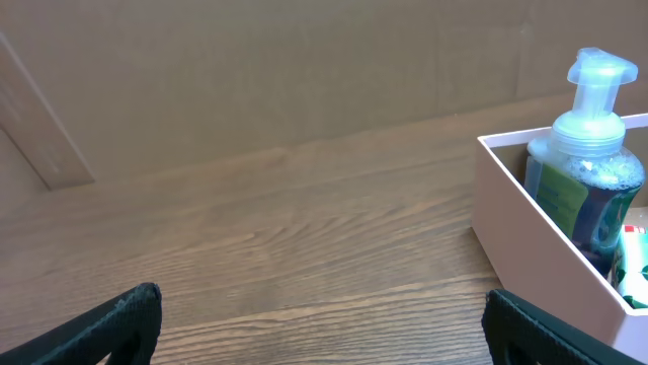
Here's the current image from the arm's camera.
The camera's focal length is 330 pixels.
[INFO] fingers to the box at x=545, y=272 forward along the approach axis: 8.8 centimetres
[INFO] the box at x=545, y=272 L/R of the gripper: right
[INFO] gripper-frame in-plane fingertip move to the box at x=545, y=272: 13.8 centimetres right, 6.7 centimetres down
